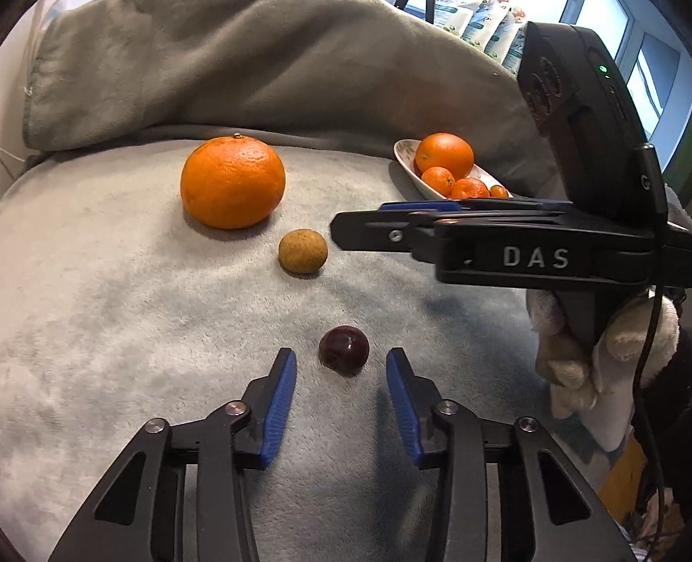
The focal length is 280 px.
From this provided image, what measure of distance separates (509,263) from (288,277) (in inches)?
4.75

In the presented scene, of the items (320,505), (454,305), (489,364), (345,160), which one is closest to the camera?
(320,505)

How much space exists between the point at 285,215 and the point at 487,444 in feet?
0.613

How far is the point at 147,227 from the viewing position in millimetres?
152

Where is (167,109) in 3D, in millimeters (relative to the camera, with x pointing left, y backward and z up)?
(181, -199, 176)

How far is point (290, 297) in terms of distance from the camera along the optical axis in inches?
6.01

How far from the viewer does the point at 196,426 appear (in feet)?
0.224

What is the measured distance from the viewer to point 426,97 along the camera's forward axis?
27.2cm

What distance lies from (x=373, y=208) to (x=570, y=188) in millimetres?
164

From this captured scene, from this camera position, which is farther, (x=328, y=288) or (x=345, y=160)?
(x=345, y=160)

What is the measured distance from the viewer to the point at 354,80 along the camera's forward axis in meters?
0.237

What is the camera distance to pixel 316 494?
3.45 inches

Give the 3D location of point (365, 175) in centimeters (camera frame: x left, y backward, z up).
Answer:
(-2.1, -27.5, 11.1)

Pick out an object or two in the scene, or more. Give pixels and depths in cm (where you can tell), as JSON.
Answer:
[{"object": "grey cushion", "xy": [120, 300], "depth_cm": 11.5}, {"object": "dark plum", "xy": [344, 350], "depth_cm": 12.3}, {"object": "large orange", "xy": [232, 182], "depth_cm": 14.2}, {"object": "small brown fruit", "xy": [303, 249], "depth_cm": 15.4}, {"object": "grey blanket-covered backrest", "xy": [256, 65], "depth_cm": 20.2}, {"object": "flowered plate", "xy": [404, 159]}]

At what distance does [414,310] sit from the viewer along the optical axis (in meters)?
0.172

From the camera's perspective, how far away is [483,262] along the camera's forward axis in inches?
3.17

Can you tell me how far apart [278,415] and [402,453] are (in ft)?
0.213

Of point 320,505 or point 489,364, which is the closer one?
point 320,505
